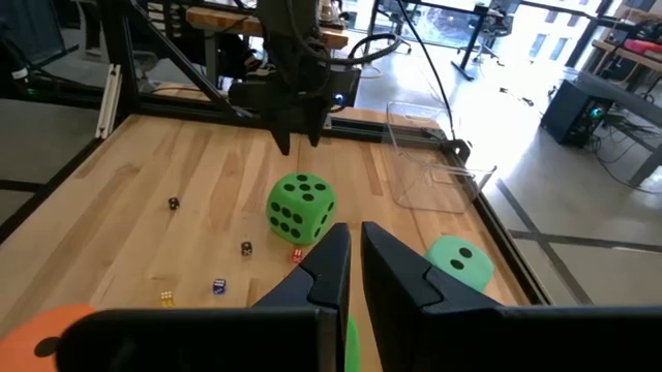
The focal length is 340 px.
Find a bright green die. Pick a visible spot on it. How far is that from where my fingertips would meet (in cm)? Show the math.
Where the fingertips would meet: at (361, 241), depth: about 10.9 cm
Bright green die: at (302, 196), depth: about 47.8 cm
Forward = object depth - fingertip depth = 47.8 - 10.9 = 36.9 cm
Right of the fingertips: about -4.8 cm
Down from the fingertips: about 0.0 cm
Total distance = sqrt(forward^2 + right^2 + down^2) = sqrt(36.9^2 + (-4.8)^2 + 0.0^2) = 37.2 cm
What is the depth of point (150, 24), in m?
0.64
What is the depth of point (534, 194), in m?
2.36
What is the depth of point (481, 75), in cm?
463.6
